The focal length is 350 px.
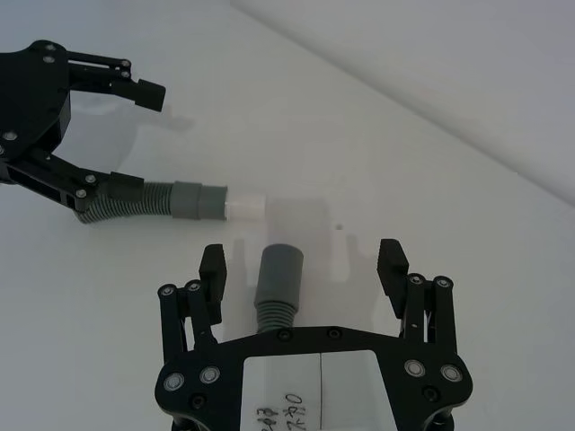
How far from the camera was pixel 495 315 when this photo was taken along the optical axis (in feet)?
0.720

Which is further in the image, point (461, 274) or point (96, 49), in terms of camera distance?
point (96, 49)

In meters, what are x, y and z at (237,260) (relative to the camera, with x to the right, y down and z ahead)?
(-0.034, 0.030, 0.234)

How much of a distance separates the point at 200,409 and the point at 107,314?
0.146 metres

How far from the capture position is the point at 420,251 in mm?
242

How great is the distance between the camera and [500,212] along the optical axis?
263 millimetres

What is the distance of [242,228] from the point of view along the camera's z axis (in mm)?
247

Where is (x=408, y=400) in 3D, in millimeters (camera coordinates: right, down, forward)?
(33, 50, 96)

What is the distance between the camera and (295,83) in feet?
1.111

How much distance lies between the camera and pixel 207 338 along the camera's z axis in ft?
0.409

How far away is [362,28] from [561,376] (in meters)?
0.299

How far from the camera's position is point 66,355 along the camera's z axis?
0.651 ft

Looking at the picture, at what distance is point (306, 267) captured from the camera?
0.233m

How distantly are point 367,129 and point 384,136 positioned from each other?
0.016 m

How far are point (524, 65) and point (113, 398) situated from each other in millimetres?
336

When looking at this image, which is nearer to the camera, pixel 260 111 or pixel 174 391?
pixel 174 391

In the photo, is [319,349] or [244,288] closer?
[319,349]

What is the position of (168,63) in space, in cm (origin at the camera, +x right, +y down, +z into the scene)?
(-11.9, -15.1, 34.7)

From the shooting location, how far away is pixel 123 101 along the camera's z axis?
313mm

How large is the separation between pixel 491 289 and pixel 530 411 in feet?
0.230

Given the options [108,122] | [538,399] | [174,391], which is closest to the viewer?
[174,391]

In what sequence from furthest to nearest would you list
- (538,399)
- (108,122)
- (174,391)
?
1. (108,122)
2. (538,399)
3. (174,391)

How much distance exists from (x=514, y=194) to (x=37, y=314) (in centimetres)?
34.2
